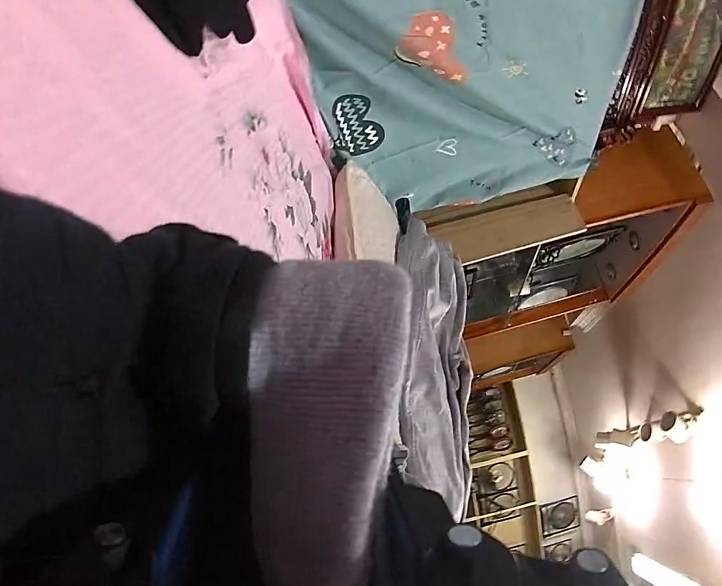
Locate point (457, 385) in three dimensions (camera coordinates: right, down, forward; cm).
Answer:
(19.0, 17.2, 82.3)

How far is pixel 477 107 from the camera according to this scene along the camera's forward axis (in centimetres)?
80.1

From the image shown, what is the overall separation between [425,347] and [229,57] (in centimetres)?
54.4

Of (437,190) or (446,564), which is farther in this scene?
(437,190)

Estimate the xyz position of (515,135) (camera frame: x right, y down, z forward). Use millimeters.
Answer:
(351, -351, 899)

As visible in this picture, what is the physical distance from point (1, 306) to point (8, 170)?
0.06 meters

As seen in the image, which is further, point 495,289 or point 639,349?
point 639,349

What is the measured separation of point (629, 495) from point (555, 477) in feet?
3.56

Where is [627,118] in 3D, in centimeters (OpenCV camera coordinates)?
(74.7, -48.6, 98.0)

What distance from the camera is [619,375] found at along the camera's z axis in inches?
111.90

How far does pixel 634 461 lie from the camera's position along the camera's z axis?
2524 millimetres

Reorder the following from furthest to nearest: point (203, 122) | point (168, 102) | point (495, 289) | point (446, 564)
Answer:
point (495, 289), point (203, 122), point (168, 102), point (446, 564)

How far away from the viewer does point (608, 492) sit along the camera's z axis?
294.5cm

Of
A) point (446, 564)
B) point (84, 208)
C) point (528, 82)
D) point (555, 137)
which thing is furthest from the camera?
point (555, 137)

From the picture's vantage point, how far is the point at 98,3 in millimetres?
174

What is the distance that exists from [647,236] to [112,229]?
1987 mm

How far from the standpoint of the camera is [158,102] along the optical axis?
23.0 centimetres

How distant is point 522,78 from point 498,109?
0.295ft

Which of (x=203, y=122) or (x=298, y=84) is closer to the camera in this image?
(x=203, y=122)

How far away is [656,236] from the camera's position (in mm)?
1545

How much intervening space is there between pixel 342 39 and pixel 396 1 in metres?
0.11

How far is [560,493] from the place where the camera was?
361.1cm

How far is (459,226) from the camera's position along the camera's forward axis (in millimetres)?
1245
